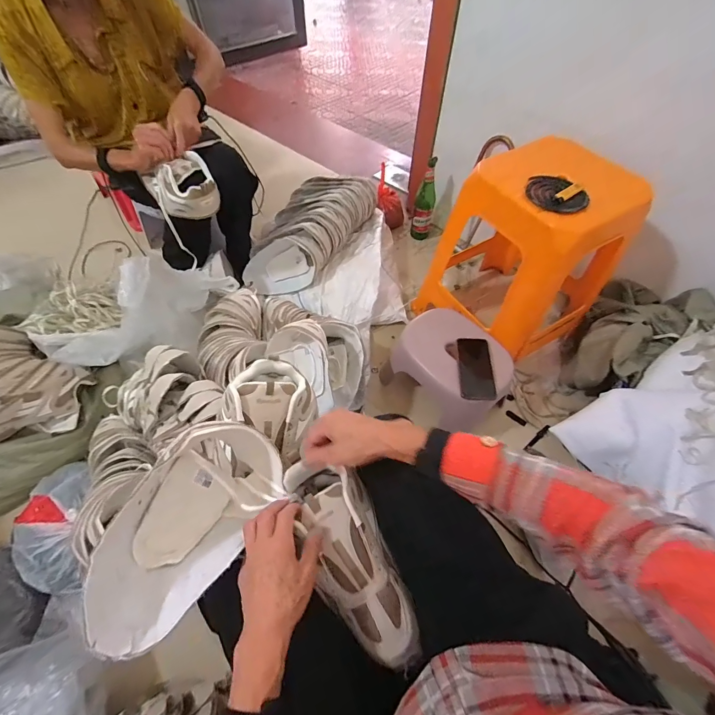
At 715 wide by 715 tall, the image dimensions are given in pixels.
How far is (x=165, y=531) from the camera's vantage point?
39.5 cm

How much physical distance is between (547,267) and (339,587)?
688 millimetres

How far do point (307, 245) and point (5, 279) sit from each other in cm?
94.1

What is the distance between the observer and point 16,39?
784 mm

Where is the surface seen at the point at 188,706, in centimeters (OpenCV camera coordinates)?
(-28.6, 58.7, 58.9)

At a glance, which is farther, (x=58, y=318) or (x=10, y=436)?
(x=58, y=318)

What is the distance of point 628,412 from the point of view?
31.66 inches

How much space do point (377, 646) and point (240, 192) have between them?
1.06m

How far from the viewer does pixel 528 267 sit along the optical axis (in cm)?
75.0

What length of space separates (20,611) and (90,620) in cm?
62.2

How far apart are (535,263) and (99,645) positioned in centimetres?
85.9

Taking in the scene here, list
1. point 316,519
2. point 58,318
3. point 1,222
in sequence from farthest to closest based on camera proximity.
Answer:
point 1,222 → point 58,318 → point 316,519

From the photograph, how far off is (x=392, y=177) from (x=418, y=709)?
1.73 m

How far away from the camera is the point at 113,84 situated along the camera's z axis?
2.990 ft

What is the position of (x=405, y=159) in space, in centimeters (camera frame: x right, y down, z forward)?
(23.7, -99.1, 176.6)

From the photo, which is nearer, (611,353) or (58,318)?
(611,353)

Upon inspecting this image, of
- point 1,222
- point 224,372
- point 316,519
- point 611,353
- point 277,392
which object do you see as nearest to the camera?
point 316,519

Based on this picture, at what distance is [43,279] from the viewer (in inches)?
42.77

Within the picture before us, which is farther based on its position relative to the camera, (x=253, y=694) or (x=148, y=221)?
(x=148, y=221)

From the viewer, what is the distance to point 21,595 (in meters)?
0.70

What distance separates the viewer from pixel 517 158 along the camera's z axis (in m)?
0.77

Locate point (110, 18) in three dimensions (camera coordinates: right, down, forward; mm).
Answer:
(-594, -813, 836)

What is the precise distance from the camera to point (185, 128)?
0.86 metres
